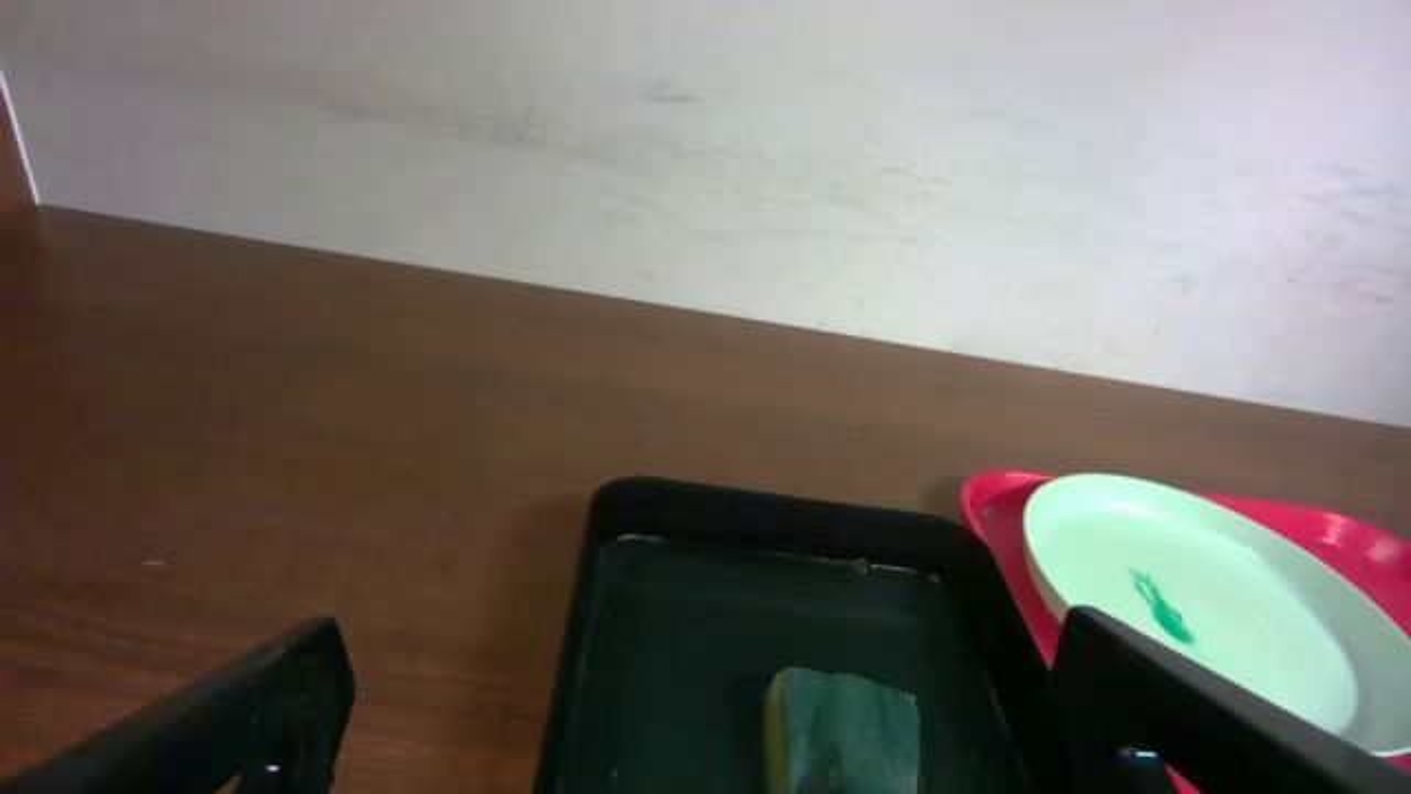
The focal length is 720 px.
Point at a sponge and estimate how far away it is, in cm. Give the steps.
Position in the image: (849, 728)
Opposite edges: (763, 730), (918, 730)
Apparent size = 918 - 763 = 155 px
True size ≈ 5.8 cm
Distance from the camera = focal length · true size / apparent size = 720 · 5.8 / 155 = 26.9 cm
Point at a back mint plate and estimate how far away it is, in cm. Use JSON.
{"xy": [1202, 596], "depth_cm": 39.0}
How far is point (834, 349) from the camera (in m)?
0.60
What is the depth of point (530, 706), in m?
0.27
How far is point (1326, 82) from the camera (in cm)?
52.3
